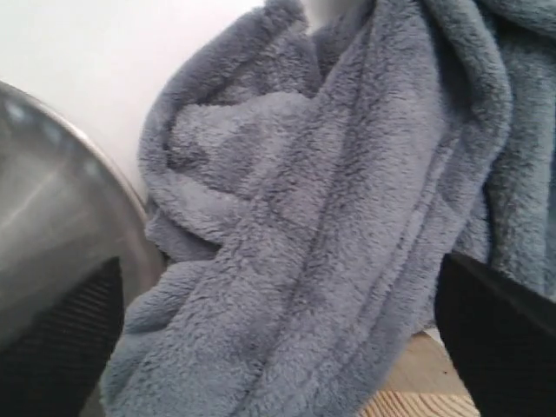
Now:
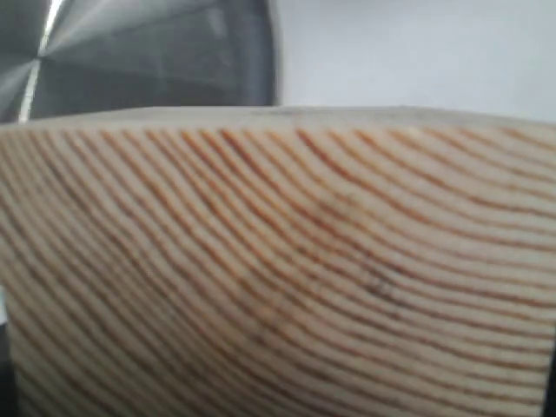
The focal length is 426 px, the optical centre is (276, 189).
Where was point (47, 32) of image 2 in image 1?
out of view
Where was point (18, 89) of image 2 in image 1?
out of view
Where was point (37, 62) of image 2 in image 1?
out of view
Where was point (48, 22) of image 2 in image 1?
out of view
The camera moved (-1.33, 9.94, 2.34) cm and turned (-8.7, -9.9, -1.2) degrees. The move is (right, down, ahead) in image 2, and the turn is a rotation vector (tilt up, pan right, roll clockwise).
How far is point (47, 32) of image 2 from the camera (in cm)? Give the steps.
In image 1: out of view, so can't triangulate
Depth ≈ 22.4 cm
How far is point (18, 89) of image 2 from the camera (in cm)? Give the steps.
In image 1: out of view, so can't triangulate
Depth ≈ 23.2 cm
